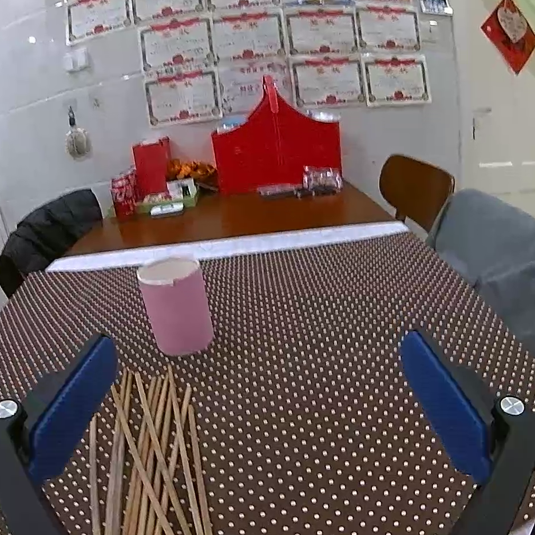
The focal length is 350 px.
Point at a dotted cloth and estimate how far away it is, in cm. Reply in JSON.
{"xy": [332, 483], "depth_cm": 24.1}
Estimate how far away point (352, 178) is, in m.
1.34
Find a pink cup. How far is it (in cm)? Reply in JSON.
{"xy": [173, 287], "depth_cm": 39.4}
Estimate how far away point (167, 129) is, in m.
1.25
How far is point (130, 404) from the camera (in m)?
0.35
